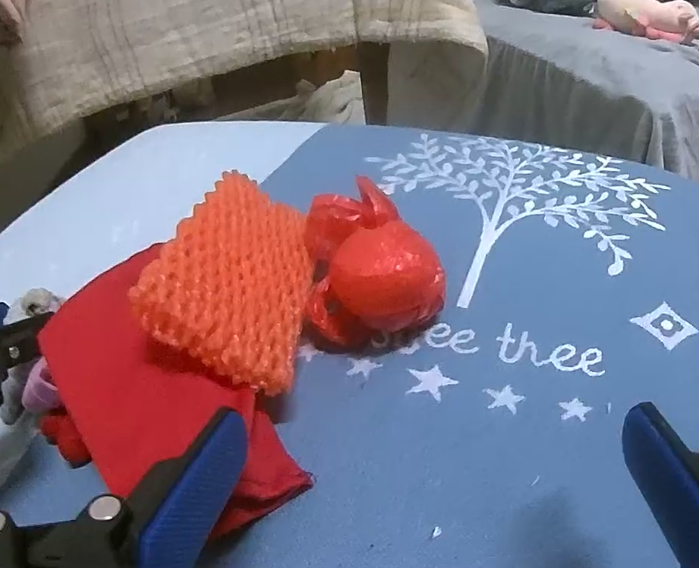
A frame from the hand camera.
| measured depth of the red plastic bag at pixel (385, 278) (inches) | 6.9 |
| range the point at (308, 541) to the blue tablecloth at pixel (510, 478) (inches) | 2.8 |
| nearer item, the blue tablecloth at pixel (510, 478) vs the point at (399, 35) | blue tablecloth at pixel (510, 478) |
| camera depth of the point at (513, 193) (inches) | 10.8 |
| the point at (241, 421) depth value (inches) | 4.5 |
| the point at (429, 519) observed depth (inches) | 5.4 |
